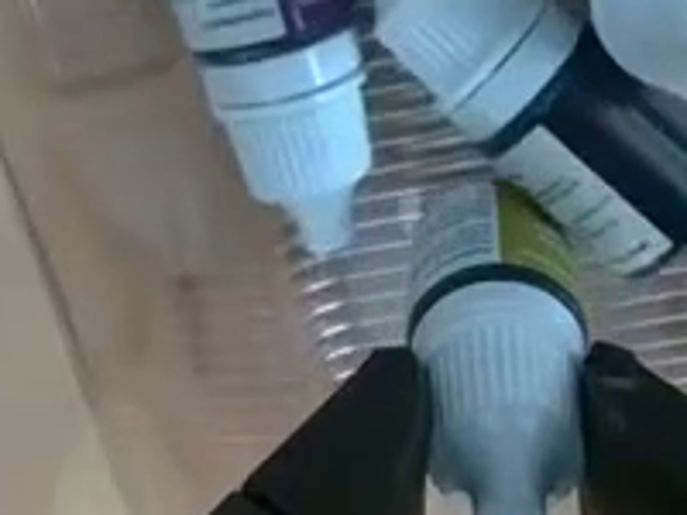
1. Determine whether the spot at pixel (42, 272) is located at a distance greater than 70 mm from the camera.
Yep
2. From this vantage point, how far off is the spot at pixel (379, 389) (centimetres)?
9.5 cm
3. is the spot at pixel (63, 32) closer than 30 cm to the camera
Yep
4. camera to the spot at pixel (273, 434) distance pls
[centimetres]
16.0 cm
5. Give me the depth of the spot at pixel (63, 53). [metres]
0.142 m
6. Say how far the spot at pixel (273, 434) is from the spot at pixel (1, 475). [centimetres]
4.2 cm
